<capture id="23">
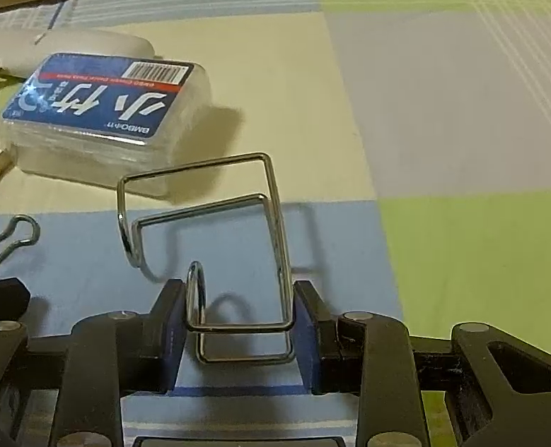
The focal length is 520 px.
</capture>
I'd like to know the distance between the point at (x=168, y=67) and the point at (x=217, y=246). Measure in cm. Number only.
8.1
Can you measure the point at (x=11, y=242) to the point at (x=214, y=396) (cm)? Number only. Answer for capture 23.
10.7
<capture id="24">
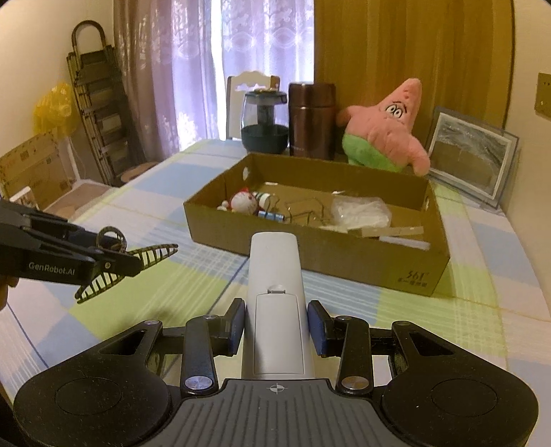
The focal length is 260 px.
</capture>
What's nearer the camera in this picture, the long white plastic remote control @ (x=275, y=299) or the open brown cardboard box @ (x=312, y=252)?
long white plastic remote control
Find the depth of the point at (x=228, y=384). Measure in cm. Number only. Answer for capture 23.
16.1
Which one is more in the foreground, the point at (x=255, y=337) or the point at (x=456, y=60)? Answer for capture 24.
point at (x=255, y=337)
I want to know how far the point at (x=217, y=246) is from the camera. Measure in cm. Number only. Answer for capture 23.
19.5
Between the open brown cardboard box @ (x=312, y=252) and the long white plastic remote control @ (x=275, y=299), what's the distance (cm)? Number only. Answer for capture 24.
17.0
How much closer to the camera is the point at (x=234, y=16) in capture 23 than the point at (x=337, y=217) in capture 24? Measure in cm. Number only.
9.0
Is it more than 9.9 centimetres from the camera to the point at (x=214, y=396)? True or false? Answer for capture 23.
true
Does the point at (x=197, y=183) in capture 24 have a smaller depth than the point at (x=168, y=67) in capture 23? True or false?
false
